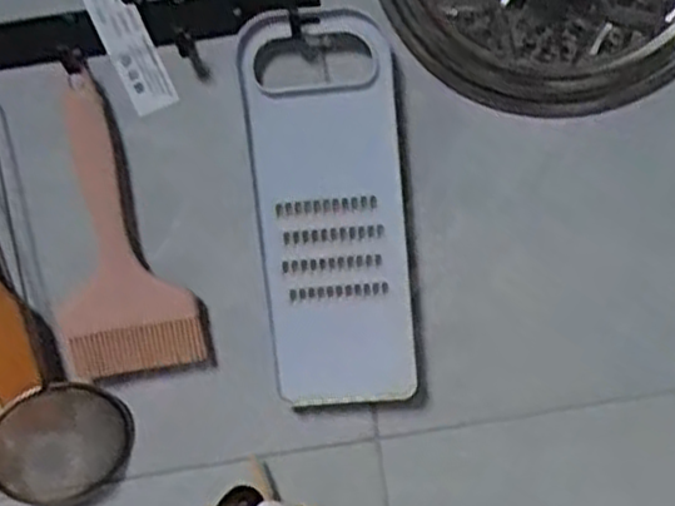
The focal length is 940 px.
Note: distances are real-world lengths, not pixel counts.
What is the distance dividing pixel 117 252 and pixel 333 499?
241mm

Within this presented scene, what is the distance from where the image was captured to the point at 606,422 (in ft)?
2.346

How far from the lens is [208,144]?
0.612 meters

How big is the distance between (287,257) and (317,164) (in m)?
0.066

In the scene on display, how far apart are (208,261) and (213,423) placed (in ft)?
0.414

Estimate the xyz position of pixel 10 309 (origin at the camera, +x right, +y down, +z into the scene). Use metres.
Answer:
(-0.213, 0.037, 0.621)

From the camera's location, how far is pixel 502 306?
2.168 feet

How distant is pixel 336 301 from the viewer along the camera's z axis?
2.082 ft

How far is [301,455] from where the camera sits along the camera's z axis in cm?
68.3

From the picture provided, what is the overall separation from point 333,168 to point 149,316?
0.552ft

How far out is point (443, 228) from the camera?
0.622 metres

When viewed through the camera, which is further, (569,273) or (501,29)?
(569,273)

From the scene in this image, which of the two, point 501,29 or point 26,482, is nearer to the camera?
point 501,29

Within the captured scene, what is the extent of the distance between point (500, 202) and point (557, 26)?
118 millimetres

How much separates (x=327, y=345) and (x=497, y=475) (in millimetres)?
184

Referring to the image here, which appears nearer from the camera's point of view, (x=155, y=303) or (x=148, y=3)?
(x=148, y=3)

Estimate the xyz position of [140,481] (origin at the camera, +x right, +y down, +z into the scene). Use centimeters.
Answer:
(-14.5, 16.8, 70.0)

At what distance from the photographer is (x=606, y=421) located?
0.714 meters

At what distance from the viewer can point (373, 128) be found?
600mm

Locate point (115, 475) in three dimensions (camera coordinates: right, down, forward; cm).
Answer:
(-16.2, 16.2, 69.3)

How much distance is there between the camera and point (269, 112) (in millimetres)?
601
